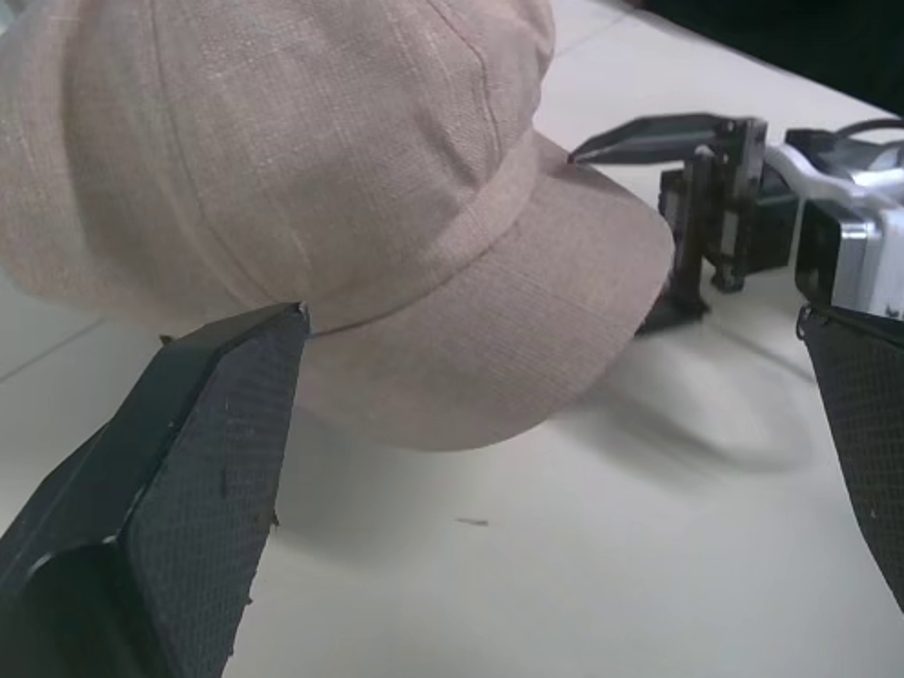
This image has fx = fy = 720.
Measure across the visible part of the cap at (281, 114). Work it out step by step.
True size ~ 19.2 cm
Edge pixels: (30, 9), (665, 276)
Apparent size = sqrt((665 - 30)**2 + (276 - 9)**2) = 689 px
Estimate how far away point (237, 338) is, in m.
0.08
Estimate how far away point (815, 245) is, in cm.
26.5
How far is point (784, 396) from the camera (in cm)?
36.1
